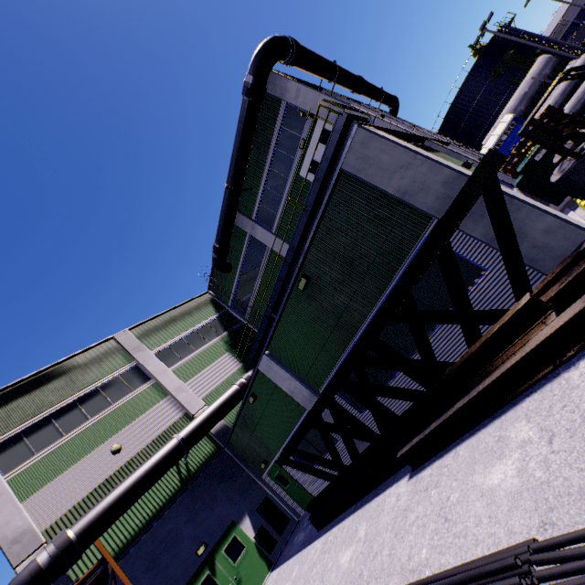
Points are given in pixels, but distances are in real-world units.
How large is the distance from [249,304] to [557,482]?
20813 mm

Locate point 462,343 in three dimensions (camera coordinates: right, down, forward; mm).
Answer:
(4169, 1247, 7191)

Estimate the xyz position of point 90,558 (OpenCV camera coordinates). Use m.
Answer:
(-7.80, 10.27, 11.27)

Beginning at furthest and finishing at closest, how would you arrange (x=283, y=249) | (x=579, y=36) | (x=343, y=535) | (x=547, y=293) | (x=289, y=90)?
(x=579, y=36)
(x=283, y=249)
(x=289, y=90)
(x=343, y=535)
(x=547, y=293)

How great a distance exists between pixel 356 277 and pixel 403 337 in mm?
2120

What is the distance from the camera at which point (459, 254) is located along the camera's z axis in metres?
6.57

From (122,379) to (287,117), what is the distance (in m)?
17.5

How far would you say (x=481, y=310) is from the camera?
6293mm

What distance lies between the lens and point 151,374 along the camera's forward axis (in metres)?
17.5

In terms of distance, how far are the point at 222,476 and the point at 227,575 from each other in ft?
12.1

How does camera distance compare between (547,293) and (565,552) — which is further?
(547,293)

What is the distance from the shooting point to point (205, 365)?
19422 mm

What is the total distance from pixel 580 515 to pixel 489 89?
56.5m

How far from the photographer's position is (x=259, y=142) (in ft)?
56.4

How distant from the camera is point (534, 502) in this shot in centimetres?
305

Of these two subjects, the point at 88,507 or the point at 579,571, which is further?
the point at 88,507

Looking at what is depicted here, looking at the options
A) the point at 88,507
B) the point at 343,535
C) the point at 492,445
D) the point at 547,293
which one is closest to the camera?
the point at 492,445

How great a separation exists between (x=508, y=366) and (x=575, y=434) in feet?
4.52

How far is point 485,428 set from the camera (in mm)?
4738

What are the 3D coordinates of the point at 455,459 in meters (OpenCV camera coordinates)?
(2.77, 2.83, 4.96)

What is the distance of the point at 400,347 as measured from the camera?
8242 millimetres

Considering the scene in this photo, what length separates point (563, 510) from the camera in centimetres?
271

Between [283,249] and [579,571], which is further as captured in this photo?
[283,249]
